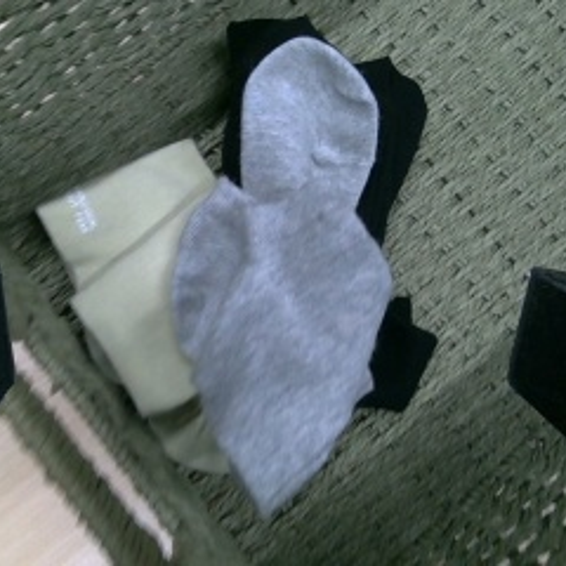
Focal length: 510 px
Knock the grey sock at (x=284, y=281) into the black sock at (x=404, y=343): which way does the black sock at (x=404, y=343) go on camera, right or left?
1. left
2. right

2. right

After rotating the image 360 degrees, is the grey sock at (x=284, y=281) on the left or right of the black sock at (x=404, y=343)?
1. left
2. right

1. left

